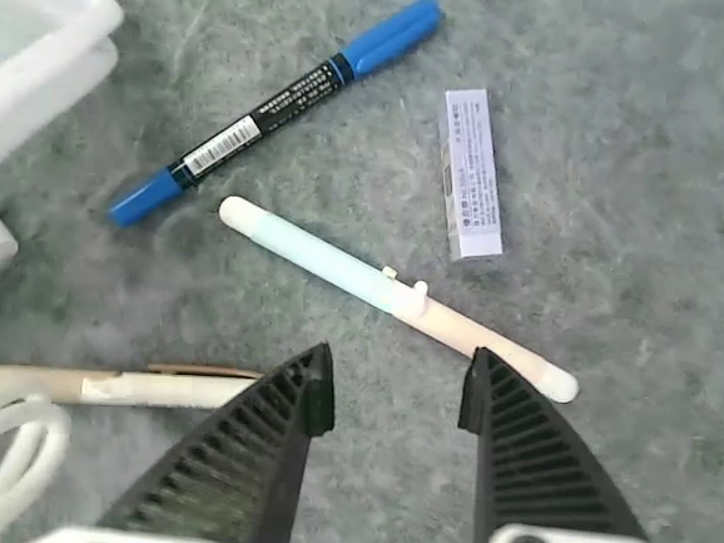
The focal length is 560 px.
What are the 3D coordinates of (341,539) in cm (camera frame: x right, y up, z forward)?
(-0.7, -9.4, 19.9)

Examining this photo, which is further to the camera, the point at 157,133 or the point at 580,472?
the point at 157,133

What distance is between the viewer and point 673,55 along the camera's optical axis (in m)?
0.220

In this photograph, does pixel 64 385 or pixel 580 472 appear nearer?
pixel 580 472

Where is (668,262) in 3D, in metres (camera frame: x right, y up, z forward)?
(0.116, 0.003, 0.210)

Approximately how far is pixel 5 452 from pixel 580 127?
244 millimetres

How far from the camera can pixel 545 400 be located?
11.0 centimetres

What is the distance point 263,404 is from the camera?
11.0 cm

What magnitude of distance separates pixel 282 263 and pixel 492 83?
0.353ft

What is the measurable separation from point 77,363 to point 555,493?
0.181 meters

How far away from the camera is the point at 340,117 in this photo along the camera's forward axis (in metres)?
0.219

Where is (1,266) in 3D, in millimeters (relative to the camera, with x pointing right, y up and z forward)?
(-132, 2, 214)

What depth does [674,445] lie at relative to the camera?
0.661ft

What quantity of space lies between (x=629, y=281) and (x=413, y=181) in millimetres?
90

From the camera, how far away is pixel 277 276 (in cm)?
21.1

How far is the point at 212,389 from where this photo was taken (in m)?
0.201

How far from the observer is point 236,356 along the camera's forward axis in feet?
0.683

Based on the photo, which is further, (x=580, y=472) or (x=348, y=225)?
(x=348, y=225)

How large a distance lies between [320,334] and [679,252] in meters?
0.139

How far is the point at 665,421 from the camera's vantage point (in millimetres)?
203

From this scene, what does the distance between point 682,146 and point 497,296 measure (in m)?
0.094
